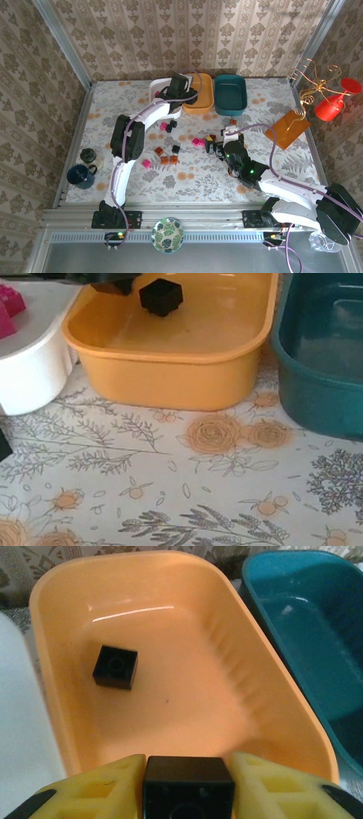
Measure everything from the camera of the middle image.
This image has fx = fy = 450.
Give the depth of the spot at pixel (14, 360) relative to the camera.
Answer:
About 0.325 meters.
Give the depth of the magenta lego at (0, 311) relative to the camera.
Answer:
About 0.460 meters.
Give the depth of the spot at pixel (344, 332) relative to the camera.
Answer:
About 0.429 meters.
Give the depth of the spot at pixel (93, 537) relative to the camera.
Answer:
About 0.289 meters.
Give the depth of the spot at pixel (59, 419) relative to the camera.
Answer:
About 0.375 meters.
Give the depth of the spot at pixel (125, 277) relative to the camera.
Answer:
About 0.283 meters.
